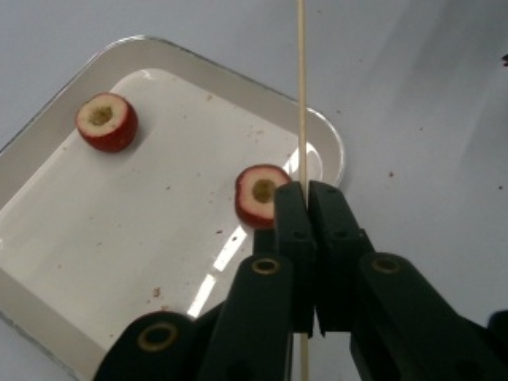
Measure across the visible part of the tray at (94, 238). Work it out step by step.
Real size ≈ 15.1 cm
Opposite edges: (20, 331), (237, 73)
Size in pixels = √((237 − 20)² + (331 − 73)²) = 337 px
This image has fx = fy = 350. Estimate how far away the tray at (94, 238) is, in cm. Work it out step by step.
Depth = focal length × real size ÷ size in pixels = 350 × 15.1 ÷ 337 = 15.7 cm
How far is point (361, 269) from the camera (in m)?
0.068
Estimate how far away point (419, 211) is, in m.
0.167
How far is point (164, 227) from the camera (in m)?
0.167
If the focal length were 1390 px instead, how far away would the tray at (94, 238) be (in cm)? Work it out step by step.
Depth = focal length × real size ÷ size in pixels = 1390 × 15.1 ÷ 337 = 62.3 cm
